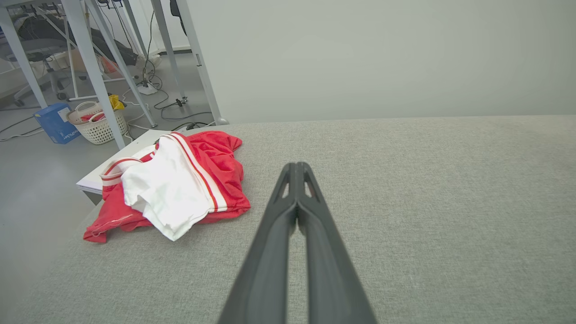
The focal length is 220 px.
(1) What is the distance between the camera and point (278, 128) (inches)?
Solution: 17.6 inches
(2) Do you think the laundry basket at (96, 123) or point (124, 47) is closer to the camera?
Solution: The laundry basket at (96, 123)
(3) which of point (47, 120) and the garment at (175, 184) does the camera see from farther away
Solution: Point (47, 120)
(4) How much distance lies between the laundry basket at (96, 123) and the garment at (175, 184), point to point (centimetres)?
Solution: 123.3 centimetres
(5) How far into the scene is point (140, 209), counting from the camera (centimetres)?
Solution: 25.6 centimetres
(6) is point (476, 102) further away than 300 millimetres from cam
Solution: Yes
